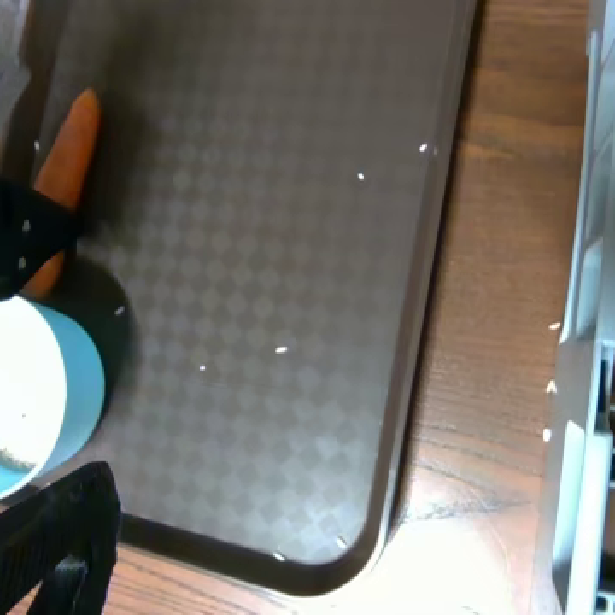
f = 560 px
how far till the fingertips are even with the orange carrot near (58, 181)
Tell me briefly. 278 millimeters or so.
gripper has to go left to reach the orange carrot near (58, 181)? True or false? True
